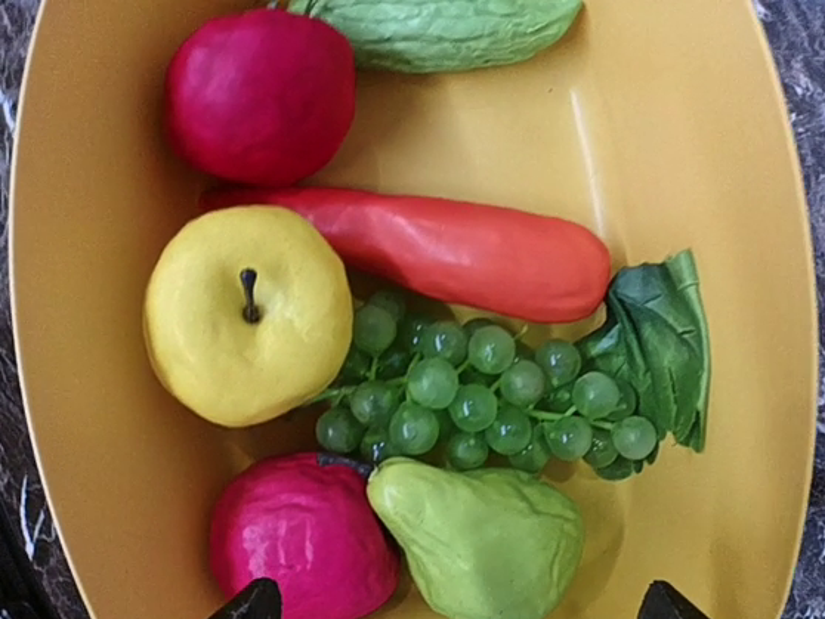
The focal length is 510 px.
(1) To move the view from the green pear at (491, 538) over to the red ball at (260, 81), should the camera pan right or left?
Solution: left
(2) Seen from the wrist camera, if a straight sideways move brings the gripper against the yellow fruit at (238, 370), which side of the yellow fruit at (238, 370), left or right, gets touched?
Solution: right
(3) Treating the image as a 2D array with row 0 at the bottom, is the red ball in a higher-numbered row than the green pear?
Solution: yes
(4) Scanning the photo from the right edge inward, does the green pear show up later than the yellow fruit at (238, 370)?
Solution: no
